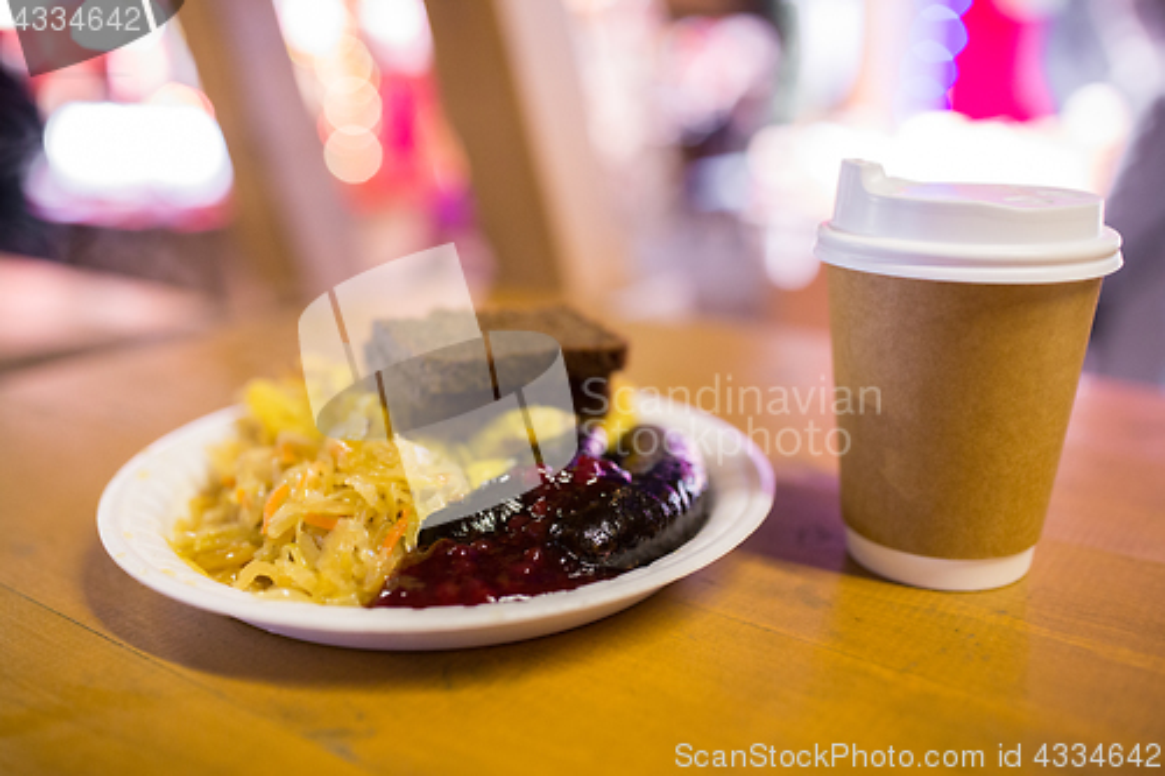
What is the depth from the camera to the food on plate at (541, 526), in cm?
32.7
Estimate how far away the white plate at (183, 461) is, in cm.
30.4
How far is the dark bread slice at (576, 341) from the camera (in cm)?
39.7
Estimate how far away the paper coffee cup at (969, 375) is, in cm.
31.5
